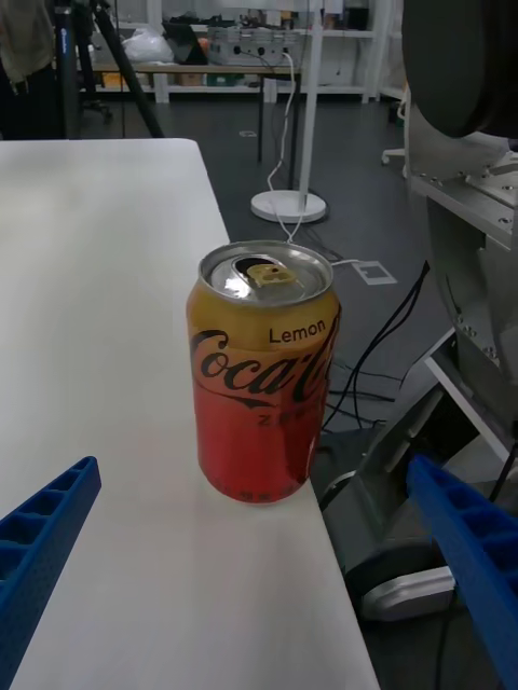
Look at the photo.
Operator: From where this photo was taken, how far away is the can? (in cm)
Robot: 15.5cm.
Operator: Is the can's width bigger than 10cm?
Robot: No.
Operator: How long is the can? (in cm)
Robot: 12.8cm.
